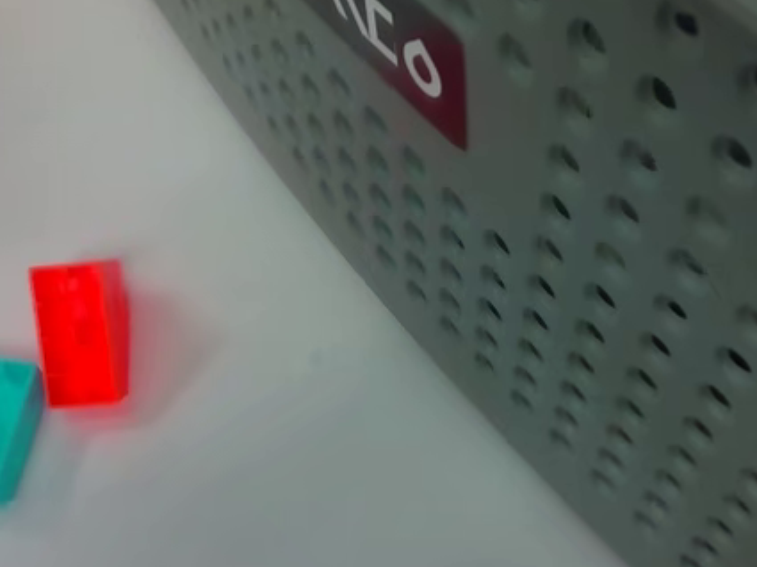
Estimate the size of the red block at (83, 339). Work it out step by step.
Actual span ≈ 3.0 cm
Endpoints: (76, 264), (90, 403)
Span in the image = √((90 − 76)² + (403 − 264)²) = 140 px
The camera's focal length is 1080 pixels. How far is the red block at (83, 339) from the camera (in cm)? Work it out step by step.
Depth = focal length × actual span ÷ span in the image = 1080 × 3.0 ÷ 140 = 23.1 cm
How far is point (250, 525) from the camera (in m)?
0.230
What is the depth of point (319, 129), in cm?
19.8
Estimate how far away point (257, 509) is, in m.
0.232
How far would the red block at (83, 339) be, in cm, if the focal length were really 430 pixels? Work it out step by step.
Depth = focal length × actual span ÷ span in the image = 430 × 3.0 ÷ 140 = 9.2 cm
